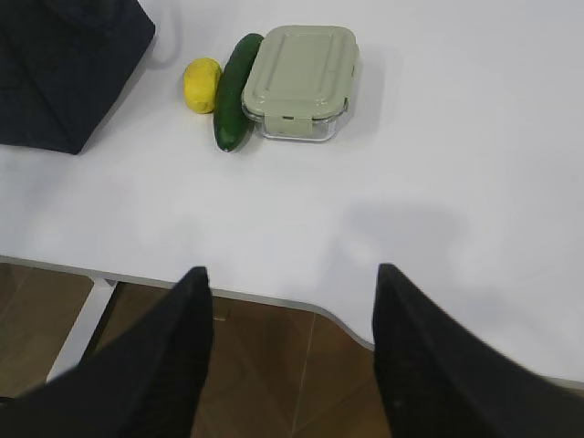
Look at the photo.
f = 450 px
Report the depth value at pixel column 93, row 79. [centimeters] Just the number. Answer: 48.1
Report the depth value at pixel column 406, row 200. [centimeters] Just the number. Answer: 40.4
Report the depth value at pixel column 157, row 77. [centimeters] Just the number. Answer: 55.6
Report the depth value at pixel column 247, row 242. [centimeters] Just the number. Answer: 39.8
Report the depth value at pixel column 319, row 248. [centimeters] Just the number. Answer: 38.6
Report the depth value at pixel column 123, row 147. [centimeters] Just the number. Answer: 48.9
